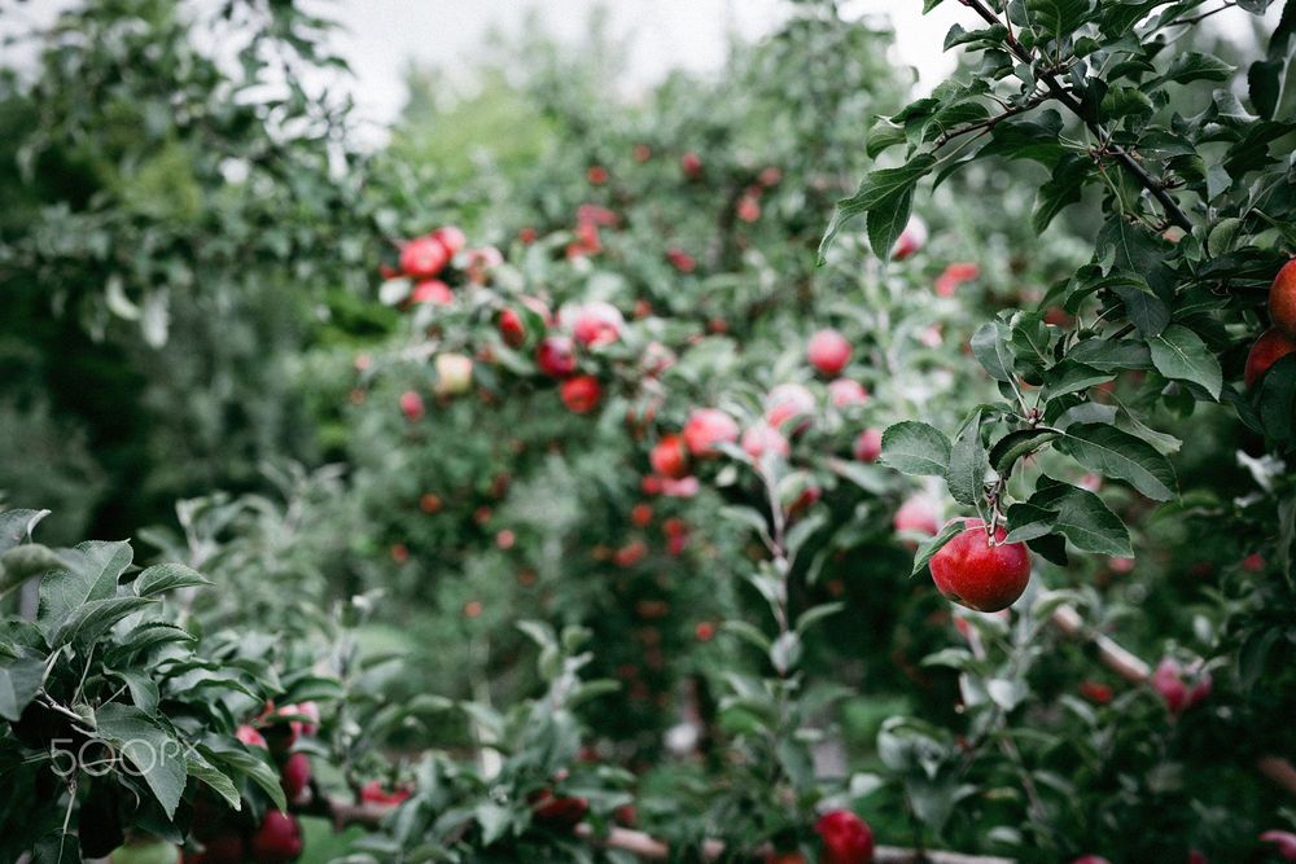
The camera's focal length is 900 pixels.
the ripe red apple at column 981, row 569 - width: 74 mm.
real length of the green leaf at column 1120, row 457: 85 mm.
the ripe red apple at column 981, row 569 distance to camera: 667 mm.
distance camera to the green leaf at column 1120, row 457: 620 mm.
